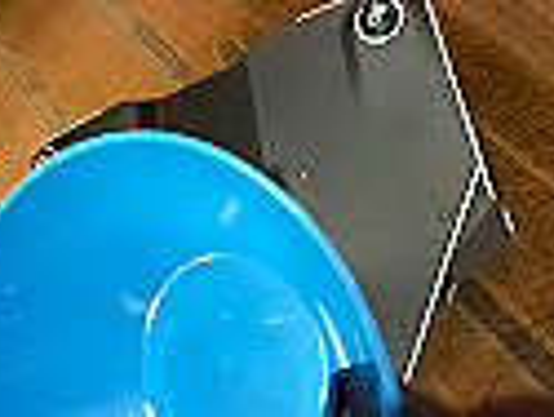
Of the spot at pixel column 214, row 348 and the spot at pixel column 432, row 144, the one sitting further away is the spot at pixel column 432, row 144.
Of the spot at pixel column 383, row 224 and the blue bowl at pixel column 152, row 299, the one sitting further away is the spot at pixel column 383, row 224.
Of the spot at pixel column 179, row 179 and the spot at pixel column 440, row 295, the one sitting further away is the spot at pixel column 440, row 295.
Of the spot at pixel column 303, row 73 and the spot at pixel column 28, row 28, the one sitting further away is the spot at pixel column 28, row 28.
